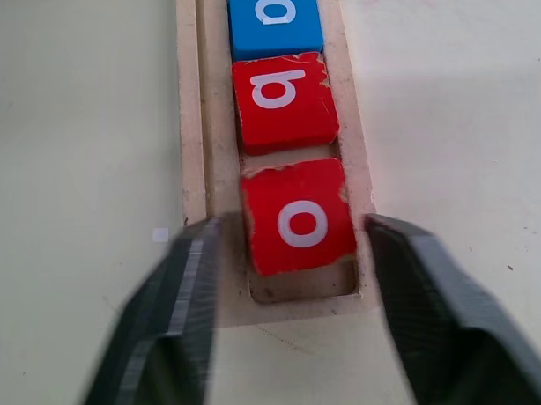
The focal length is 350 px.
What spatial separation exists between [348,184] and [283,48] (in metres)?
0.053

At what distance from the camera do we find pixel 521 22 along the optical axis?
139 mm

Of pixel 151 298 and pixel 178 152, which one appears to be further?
pixel 178 152

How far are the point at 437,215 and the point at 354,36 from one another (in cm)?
7.4

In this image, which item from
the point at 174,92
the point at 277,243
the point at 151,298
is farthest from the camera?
the point at 174,92

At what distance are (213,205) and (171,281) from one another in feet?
0.142

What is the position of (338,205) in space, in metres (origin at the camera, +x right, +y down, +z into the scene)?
(0.020, 0.001, 0.105)

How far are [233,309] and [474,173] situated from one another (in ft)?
0.310

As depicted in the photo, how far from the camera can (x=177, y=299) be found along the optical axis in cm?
6.6

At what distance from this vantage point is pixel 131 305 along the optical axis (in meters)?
0.066

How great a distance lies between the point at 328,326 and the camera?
106 mm

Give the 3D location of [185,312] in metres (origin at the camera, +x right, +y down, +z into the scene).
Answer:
(-0.016, 0.020, 0.064)

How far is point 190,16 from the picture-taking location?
12.8cm

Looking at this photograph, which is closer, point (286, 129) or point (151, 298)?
point (151, 298)

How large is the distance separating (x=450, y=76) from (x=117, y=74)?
12.5 centimetres

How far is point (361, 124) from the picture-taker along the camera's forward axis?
0.119 m

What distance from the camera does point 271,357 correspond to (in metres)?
0.103

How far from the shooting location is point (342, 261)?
0.338 feet

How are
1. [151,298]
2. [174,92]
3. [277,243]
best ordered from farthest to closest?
[174,92] → [277,243] → [151,298]

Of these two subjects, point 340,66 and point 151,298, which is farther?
point 340,66

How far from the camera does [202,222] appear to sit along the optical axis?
0.351ft

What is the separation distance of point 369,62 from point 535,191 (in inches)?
2.92

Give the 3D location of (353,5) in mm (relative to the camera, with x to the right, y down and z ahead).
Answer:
(33, -78, 137)
